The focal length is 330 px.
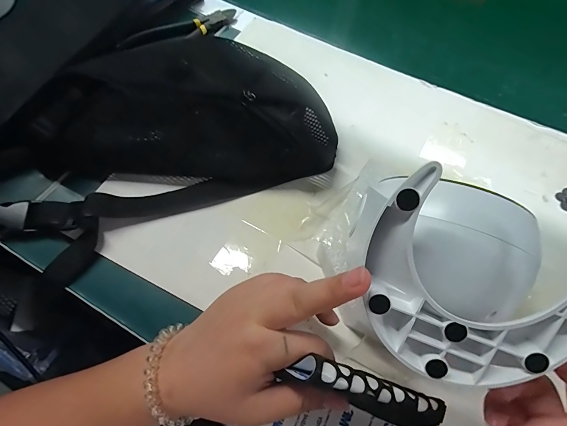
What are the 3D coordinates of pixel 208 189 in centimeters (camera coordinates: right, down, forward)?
(-7.2, -2.2, 31.0)

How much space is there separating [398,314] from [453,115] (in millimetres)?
280

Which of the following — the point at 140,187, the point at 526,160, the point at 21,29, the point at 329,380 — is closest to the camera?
the point at 329,380

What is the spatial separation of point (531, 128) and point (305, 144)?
267 millimetres

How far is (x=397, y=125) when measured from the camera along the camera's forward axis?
1.190ft

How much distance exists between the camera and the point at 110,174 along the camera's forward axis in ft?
1.025

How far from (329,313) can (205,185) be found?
166mm

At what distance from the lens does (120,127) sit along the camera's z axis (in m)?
0.290

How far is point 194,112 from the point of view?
11.77 inches

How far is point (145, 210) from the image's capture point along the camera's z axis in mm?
300

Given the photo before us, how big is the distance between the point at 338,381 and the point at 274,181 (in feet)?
0.618

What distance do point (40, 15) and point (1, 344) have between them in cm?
65.8

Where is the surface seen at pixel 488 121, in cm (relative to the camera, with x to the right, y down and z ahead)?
(22.9, -10.2, 36.5)

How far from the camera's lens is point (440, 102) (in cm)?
37.7

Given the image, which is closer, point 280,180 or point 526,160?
point 280,180

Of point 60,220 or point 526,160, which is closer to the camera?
point 60,220

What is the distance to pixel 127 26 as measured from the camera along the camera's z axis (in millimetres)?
379

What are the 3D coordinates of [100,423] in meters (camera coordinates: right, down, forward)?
(-0.123, 0.142, 0.218)

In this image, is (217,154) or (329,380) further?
(217,154)

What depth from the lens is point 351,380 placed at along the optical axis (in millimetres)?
174

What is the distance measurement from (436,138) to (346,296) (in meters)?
0.261

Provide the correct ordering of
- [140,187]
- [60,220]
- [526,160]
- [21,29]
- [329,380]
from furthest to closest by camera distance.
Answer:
1. [21,29]
2. [526,160]
3. [140,187]
4. [60,220]
5. [329,380]

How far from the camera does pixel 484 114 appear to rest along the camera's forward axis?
0.370 m
